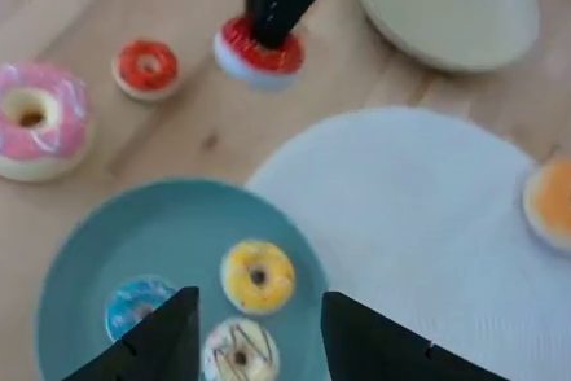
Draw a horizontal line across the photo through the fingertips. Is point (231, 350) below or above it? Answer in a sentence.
In the photo, point (231, 350) is below the fingertips.

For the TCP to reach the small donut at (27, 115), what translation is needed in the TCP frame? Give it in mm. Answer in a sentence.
You'd move 150 mm to the left, 34 mm up and 202 mm forward.

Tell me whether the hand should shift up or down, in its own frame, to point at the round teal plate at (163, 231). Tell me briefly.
It's down.

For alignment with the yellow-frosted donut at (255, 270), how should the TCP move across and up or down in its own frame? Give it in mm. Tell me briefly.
You'd move 8 mm to the right and 65 mm down.

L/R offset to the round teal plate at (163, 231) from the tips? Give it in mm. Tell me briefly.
57 mm to the left, roughly.

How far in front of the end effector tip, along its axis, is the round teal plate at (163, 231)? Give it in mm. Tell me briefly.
186 mm along the approach axis.

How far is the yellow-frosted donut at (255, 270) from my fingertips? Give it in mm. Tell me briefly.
I'd put it at 175 mm.

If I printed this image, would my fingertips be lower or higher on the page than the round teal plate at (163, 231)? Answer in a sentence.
In the image, the fingertips appear lower than the round teal plate at (163, 231).

